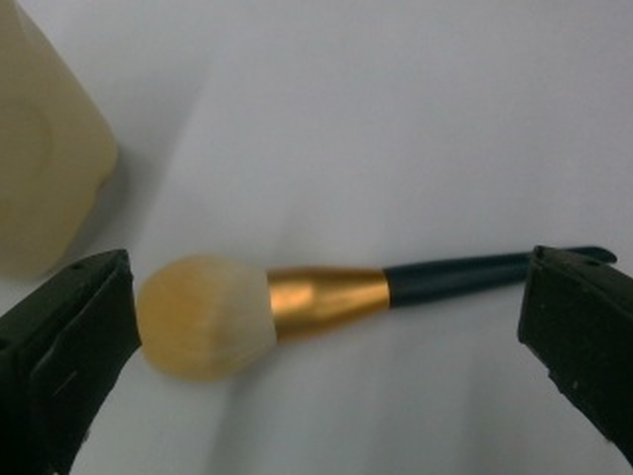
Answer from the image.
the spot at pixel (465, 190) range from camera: 20 cm
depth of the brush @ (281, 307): 16 cm
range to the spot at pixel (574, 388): 8 cm
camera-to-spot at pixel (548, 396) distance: 17 cm
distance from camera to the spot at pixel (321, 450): 16 cm
